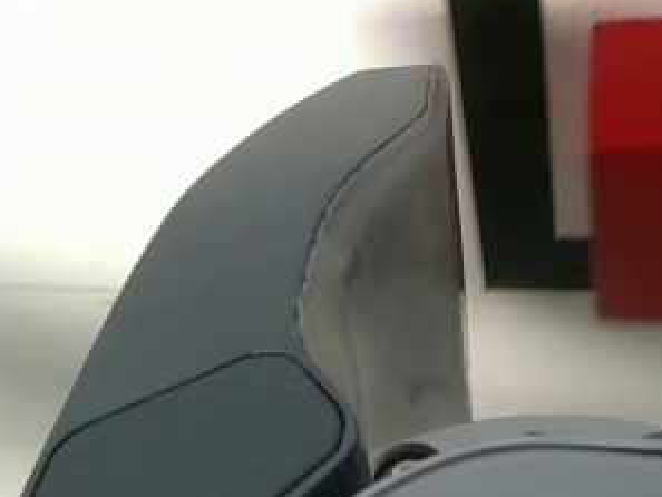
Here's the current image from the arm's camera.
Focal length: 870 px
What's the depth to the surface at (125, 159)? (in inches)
Close to 8.2in.
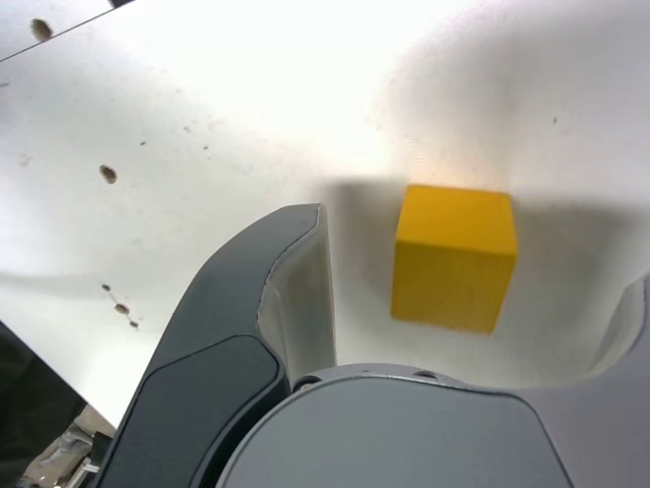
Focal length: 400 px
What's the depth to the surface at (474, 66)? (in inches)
Close to 5.2in.
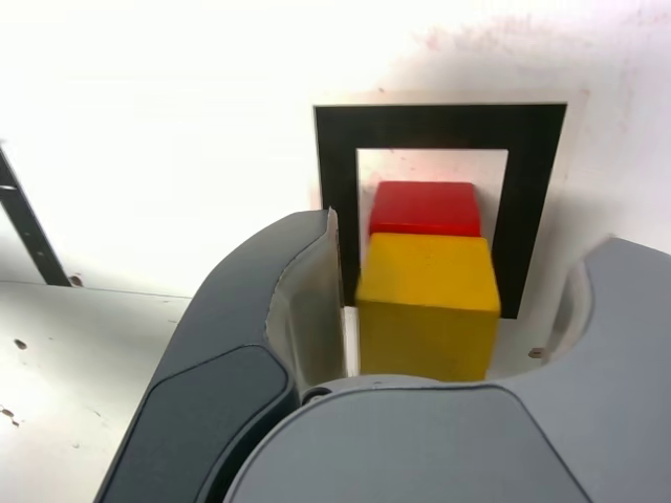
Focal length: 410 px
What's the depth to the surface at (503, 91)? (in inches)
Close to 6.0in.
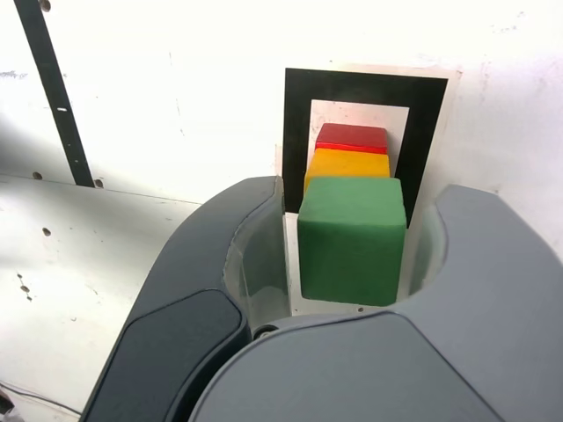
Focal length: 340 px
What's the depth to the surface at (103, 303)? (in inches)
Close to 15.4in.
